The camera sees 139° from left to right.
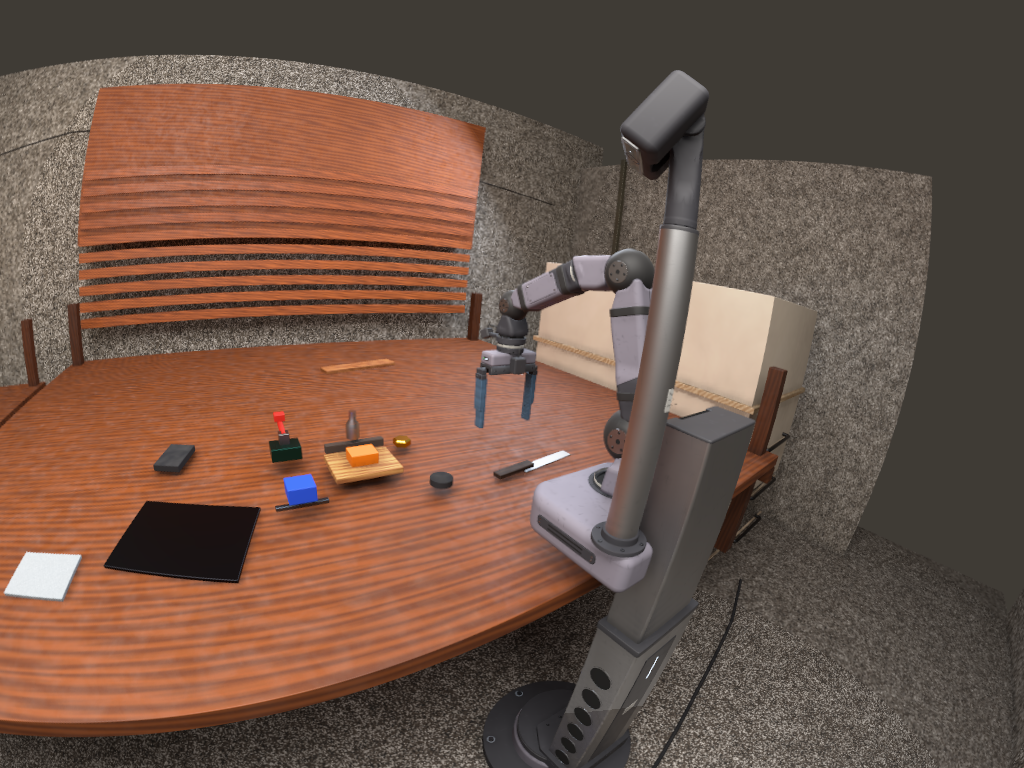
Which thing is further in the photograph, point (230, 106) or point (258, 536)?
point (230, 106)

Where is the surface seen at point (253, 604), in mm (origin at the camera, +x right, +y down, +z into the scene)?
(-420, 358, 529)

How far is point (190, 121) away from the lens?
157.6 cm

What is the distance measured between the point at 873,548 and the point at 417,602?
3113 mm

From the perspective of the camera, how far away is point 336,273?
101.89 inches

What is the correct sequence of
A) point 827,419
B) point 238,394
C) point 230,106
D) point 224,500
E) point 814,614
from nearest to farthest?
point 224,500, point 238,394, point 814,614, point 230,106, point 827,419

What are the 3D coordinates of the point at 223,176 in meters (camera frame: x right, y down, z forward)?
(-1.664, -1.197, 1.826)

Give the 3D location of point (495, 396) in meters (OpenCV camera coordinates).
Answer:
(-0.069, 0.052, 1.749)

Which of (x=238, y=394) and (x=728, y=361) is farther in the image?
(x=728, y=361)

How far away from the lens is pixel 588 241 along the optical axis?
3592mm

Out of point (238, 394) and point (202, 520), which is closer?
point (202, 520)

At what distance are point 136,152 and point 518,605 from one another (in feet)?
9.244

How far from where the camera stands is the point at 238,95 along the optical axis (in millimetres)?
1691

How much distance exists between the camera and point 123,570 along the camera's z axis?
476mm

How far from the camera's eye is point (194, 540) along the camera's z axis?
0.615 metres

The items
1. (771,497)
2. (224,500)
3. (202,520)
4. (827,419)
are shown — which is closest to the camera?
(202,520)

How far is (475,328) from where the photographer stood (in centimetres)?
290.1

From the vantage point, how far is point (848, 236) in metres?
1.859

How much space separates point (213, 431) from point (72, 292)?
1.906 meters

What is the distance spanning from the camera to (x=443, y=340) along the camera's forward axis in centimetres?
281.4

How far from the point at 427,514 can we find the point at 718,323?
52.97 inches

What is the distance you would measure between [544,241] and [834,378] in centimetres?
256.1

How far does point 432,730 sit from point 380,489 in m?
0.869
